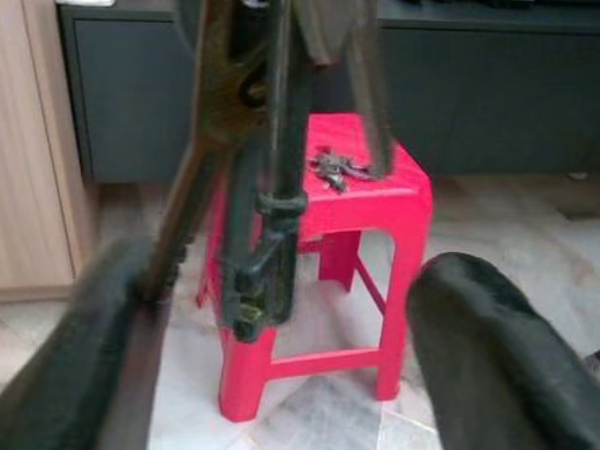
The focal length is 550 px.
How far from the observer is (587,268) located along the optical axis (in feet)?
4.719

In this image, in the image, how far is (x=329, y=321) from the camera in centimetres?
117.1

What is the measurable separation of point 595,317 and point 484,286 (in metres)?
1.379

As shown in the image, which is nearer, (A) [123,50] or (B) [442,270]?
(B) [442,270]

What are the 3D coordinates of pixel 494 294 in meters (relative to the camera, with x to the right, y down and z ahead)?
(0.030, 0.011, 0.088)

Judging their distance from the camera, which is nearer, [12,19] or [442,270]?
[442,270]

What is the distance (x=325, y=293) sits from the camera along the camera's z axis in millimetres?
1240

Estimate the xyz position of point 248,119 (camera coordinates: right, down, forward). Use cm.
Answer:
(-0.8, -1.6, 8.4)

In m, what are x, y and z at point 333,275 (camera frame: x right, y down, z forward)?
(0.074, 0.115, 1.258)

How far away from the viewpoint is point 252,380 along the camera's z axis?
0.891 metres

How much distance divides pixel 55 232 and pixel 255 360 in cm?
43.0

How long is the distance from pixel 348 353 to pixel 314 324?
225 mm

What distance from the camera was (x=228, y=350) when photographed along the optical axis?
0.901 m

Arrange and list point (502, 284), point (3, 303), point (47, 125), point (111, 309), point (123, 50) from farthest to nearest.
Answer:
point (3, 303) > point (123, 50) > point (47, 125) > point (502, 284) > point (111, 309)

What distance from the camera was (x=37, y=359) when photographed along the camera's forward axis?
0.064 meters

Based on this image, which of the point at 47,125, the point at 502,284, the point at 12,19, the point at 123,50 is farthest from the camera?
the point at 123,50

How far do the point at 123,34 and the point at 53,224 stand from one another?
0.356 metres

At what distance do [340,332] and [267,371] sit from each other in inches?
11.45

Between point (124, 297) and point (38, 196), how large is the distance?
93.3cm

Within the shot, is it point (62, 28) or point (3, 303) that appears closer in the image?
point (62, 28)

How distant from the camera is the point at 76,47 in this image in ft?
3.094

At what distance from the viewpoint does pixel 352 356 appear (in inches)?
37.05

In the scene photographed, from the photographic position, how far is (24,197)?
90.2cm
